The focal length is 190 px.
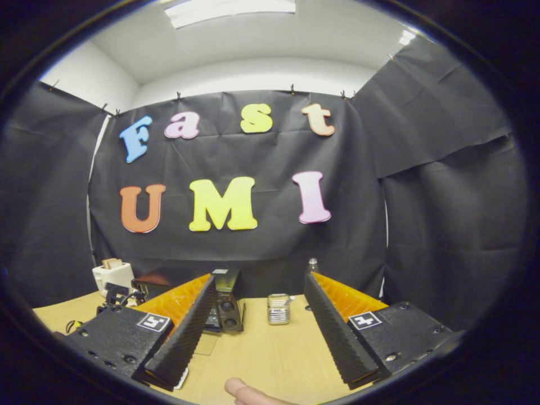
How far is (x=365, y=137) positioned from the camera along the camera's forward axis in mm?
1030

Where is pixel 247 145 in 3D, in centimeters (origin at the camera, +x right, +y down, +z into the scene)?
(-12.8, -37.7, 99.6)

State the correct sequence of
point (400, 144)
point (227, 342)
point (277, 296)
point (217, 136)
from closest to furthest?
1. point (227, 342)
2. point (277, 296)
3. point (400, 144)
4. point (217, 136)

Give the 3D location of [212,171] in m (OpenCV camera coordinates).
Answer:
(-0.319, -0.199, 0.957)

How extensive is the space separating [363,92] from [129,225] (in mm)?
1841

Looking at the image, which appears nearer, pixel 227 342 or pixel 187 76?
pixel 227 342

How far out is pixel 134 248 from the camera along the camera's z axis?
30.92 inches

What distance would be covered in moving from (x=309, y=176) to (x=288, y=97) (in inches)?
27.73

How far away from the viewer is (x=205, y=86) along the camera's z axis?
1.104 m

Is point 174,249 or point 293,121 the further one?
point 293,121

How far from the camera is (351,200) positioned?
957mm

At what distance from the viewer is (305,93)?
1.113m

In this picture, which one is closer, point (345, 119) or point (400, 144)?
point (400, 144)

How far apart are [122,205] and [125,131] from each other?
0.634m

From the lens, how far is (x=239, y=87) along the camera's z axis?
3.694ft

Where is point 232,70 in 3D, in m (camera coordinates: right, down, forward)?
(-0.316, -1.377, 1.204)

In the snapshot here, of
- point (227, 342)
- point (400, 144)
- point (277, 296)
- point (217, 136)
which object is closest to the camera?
point (227, 342)

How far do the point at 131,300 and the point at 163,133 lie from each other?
1097 mm

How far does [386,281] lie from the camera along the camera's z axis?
81.6cm

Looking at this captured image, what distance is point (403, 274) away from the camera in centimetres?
68.5

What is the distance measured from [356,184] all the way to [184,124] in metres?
1.151

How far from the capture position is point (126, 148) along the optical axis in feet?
2.900

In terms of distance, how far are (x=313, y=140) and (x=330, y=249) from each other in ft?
2.370
